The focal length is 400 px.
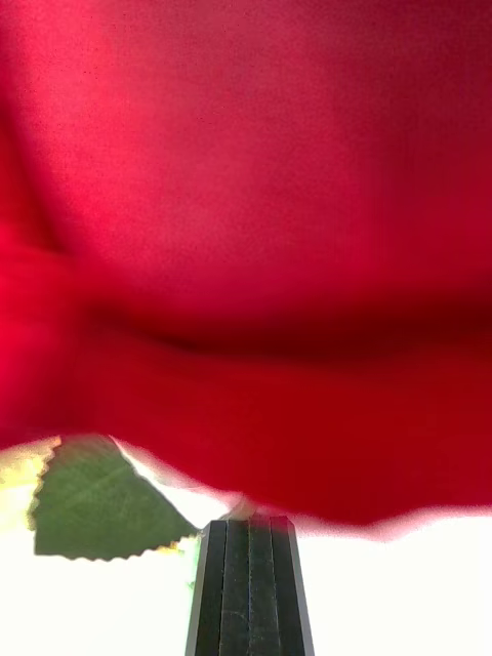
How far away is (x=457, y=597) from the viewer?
0.09 metres

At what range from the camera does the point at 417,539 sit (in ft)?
0.30

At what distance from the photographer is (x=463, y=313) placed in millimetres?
77

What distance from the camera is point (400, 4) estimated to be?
0.06m

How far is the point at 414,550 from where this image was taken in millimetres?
93
